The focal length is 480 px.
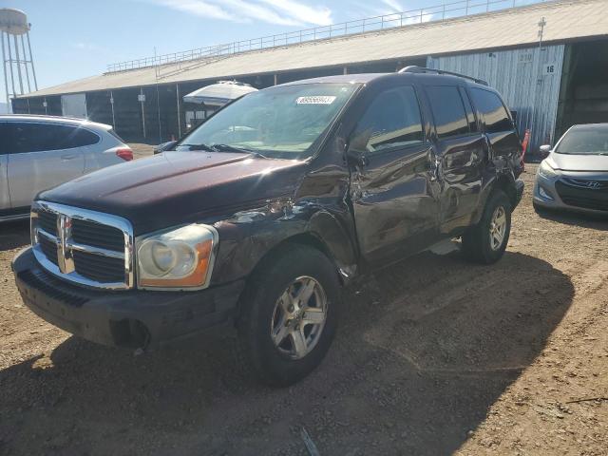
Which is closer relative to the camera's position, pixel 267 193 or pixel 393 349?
pixel 267 193

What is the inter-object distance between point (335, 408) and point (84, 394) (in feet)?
4.84

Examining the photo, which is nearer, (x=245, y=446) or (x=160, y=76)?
(x=245, y=446)

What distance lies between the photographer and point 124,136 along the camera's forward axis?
39.3m

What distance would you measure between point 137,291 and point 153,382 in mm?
842

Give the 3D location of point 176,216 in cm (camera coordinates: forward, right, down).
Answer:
(240, -64, -6)

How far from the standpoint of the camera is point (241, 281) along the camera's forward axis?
2506 mm

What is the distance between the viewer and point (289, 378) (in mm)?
2791

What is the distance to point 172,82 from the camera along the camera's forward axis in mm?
33000

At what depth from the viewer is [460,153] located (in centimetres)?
429

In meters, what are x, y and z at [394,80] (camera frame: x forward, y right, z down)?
(3.74, 0.71, -1.16)

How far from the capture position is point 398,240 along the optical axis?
11.8 feet

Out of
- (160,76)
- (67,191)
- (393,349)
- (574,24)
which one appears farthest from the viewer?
(160,76)

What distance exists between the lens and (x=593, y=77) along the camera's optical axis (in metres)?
23.0

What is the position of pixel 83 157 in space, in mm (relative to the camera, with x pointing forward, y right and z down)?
(6641, -3078, -986)

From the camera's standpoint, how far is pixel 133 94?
126 feet

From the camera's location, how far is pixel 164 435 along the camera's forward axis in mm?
2449

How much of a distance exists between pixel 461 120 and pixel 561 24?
722 inches

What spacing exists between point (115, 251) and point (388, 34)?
30.9m

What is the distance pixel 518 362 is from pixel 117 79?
165 ft

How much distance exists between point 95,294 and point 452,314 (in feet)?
8.97

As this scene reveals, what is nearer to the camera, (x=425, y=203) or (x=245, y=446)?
(x=245, y=446)

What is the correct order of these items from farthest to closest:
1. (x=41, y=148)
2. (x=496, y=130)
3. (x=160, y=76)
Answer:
(x=160, y=76) → (x=41, y=148) → (x=496, y=130)
